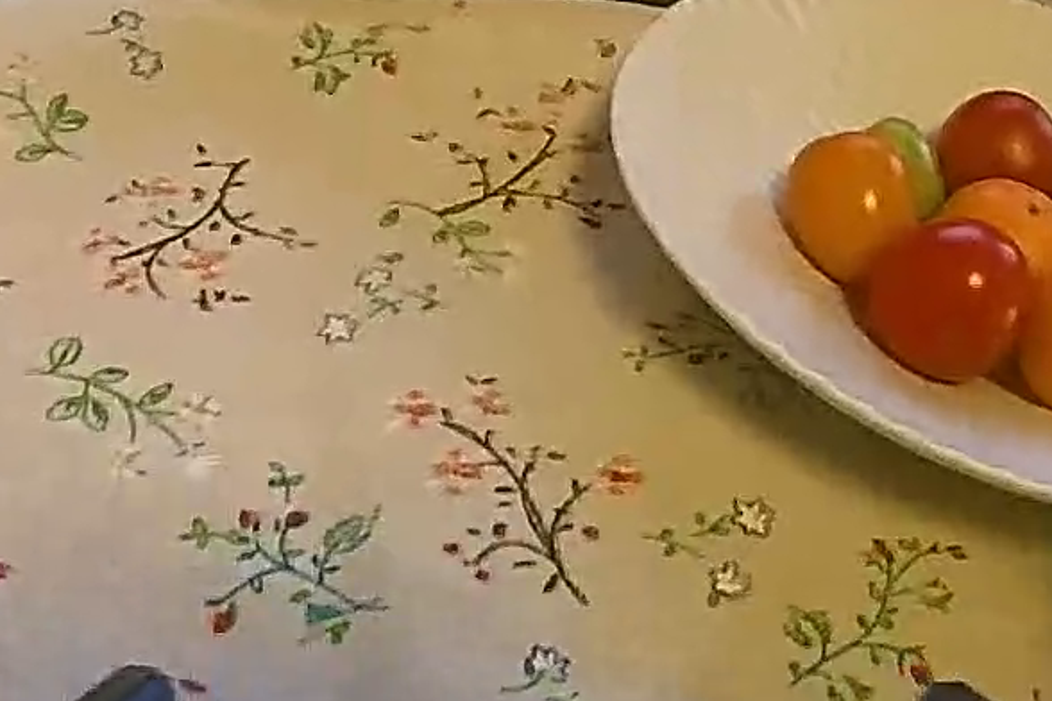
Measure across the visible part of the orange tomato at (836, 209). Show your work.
Real size ≈ 3.4 cm
Edges: (799, 247), (895, 151)
Size in the image = √((895 − 799)² + (247 − 151)²) = 136 px
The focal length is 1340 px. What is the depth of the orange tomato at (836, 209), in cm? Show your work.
Depth = focal length × real size / size in the image = 1340 × 3.4 / 136 = 33.5 cm
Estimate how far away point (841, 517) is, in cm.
28.4
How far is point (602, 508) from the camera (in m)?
0.280
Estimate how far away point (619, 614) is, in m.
0.261
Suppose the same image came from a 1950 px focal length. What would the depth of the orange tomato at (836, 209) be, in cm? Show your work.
Depth = focal length × real size / size in the image = 1950 × 3.4 / 136 = 48.8 cm
